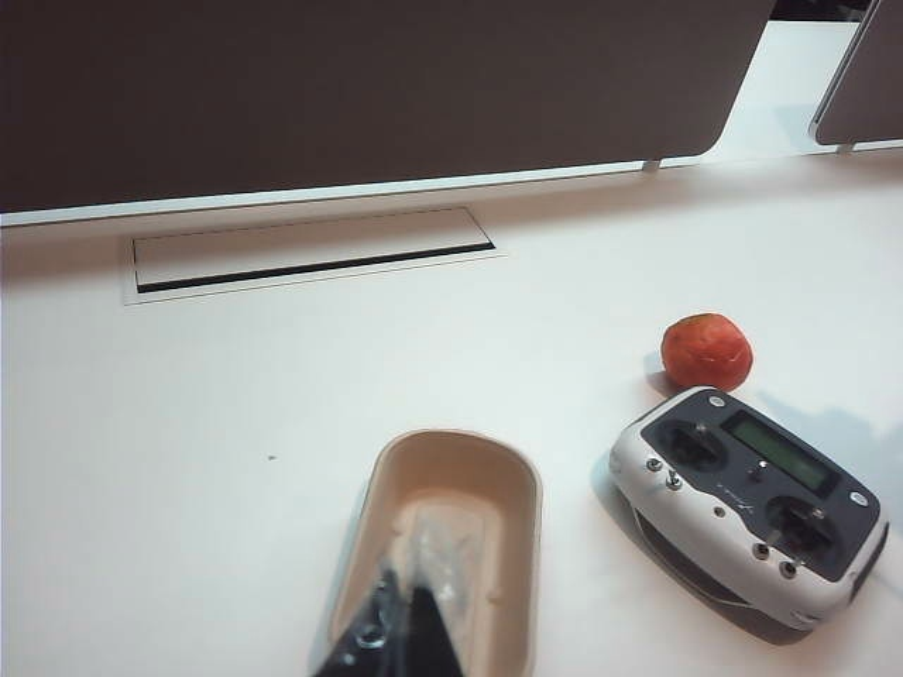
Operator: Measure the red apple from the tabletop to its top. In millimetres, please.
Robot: 72
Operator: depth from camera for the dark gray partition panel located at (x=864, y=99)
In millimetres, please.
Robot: 1002
